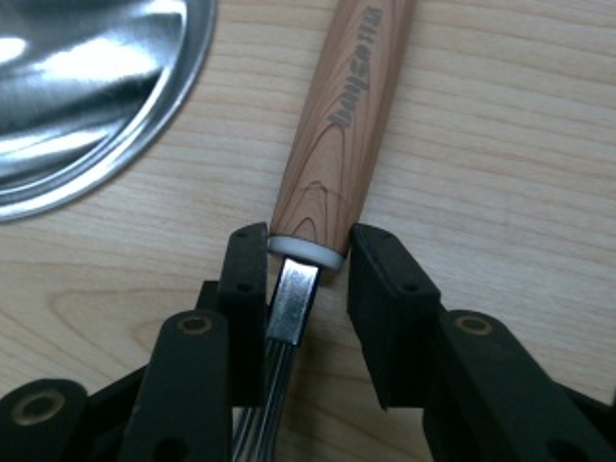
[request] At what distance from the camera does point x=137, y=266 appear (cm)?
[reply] The estimated depth of point x=137, y=266 from the camera is 12.1 centimeters.
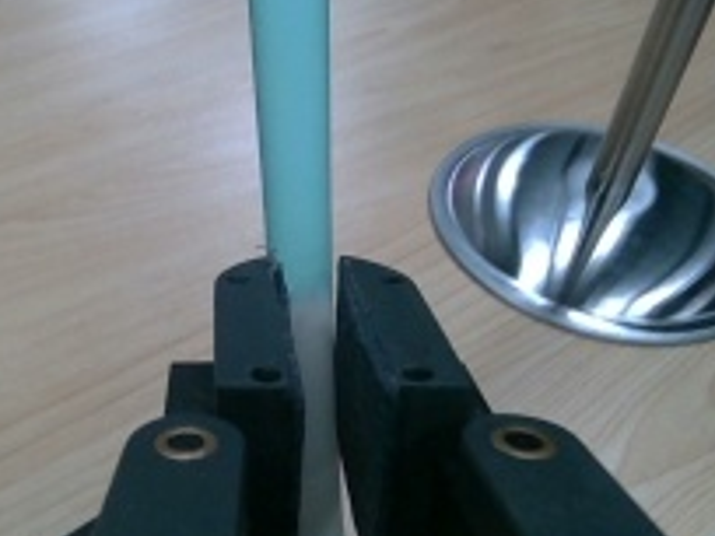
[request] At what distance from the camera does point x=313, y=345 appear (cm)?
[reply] The estimated depth of point x=313, y=345 from the camera is 10.8 centimeters.
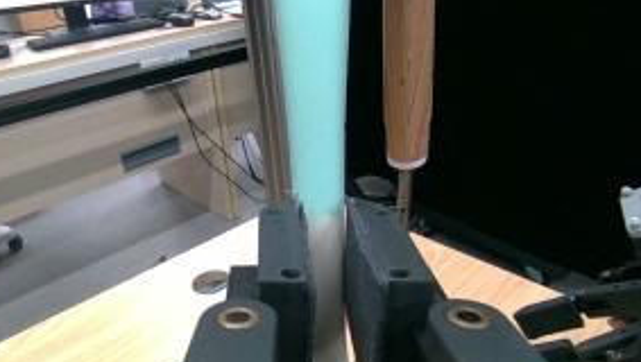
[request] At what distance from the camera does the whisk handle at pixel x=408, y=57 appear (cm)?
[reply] The estimated depth of the whisk handle at pixel x=408, y=57 from the camera is 18.2 centimeters.
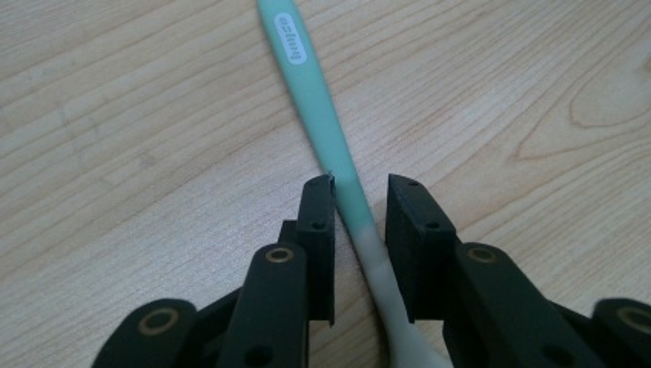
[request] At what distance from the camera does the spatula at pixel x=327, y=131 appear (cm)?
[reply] The estimated depth of the spatula at pixel x=327, y=131 from the camera is 11.8 centimeters.
